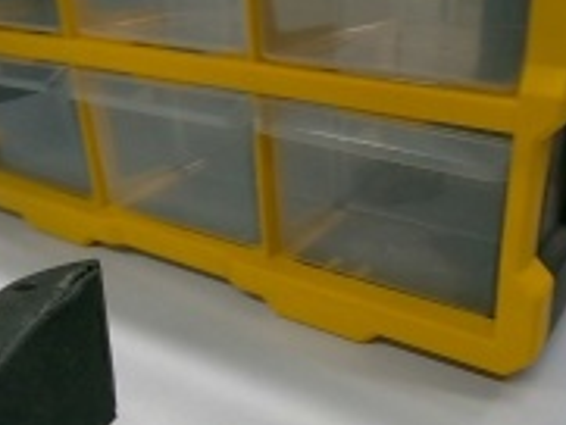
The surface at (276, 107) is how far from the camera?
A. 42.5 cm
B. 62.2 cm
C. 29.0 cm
C

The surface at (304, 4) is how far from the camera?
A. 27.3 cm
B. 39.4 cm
A

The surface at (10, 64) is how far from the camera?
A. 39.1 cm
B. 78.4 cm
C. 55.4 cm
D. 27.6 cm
A

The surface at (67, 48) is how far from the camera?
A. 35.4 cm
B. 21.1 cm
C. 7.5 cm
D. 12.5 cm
A

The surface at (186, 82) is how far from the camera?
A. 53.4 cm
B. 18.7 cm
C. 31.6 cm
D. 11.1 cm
C

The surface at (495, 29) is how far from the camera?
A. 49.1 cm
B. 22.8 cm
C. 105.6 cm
B

